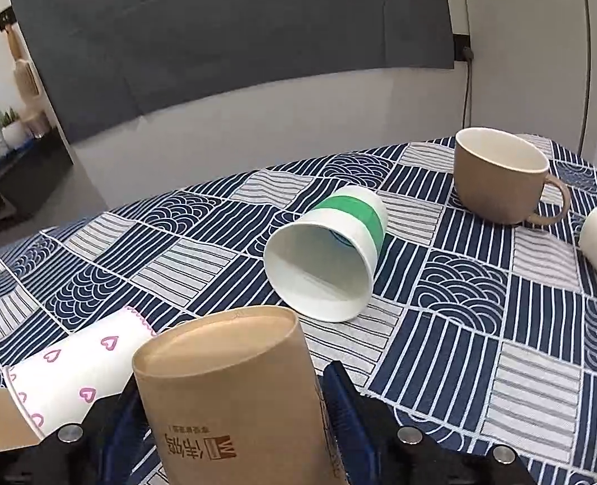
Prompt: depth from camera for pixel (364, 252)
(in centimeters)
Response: I'd estimate 20cm.

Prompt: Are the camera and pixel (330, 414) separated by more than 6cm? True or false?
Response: true

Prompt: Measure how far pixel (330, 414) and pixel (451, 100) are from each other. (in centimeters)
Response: I'd say 111cm.

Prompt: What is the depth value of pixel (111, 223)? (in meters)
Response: 0.38m, roughly.

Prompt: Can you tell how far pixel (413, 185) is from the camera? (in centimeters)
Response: The depth is 36cm.

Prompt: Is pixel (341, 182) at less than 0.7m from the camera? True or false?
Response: true

